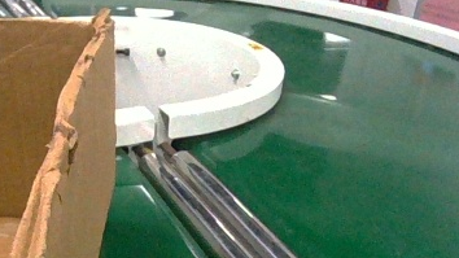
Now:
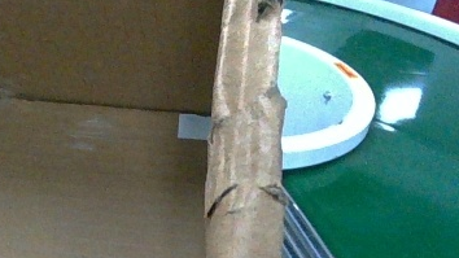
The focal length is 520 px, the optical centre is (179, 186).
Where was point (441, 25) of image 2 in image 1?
[342, 8]
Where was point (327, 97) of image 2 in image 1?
[235, 75]
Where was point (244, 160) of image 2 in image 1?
moved
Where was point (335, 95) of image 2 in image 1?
[243, 71]
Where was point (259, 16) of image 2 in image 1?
moved
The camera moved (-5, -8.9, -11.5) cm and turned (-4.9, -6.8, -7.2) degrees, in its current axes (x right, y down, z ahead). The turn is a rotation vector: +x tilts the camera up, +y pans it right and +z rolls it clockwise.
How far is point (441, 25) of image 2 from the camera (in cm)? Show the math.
Same point in image 1: (342, 8)
Lens distortion: small
With the camera's turn undone = (342, 8) rotated by (4.9, 6.8, 7.2) degrees = (446, -26)
Shift in y = -26 − 25 = -51 px
Pixels from centre = -26 − 186 = -212 px
Depth = (focal length × move down − pixels from centre × move ahead) / shift = (520 × (-8.9) − (-212) × (-11.5)) / (-51) = (-4628 − 2438) / (-51) = -7066 / (-51) = 138.5 cm
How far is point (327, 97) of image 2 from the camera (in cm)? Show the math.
Same point in image 1: (235, 75)
Lens distortion: small
With the camera's turn undone = (235, 75) rotated by (4.9, 6.8, 7.2) degrees = (317, 37)
Shift in y = 37 − 97 = -60 px
Pixels from centre = 37 − 186 = -149 px
Depth = (focal length × move down − pixels from centre × move ahead) / shift = (520 × (-8.9) − (-149) × (-11.5)) / (-60) = (-4628 − 1713.5) / (-60) = -6341.5 / (-60) = 105.7 cm
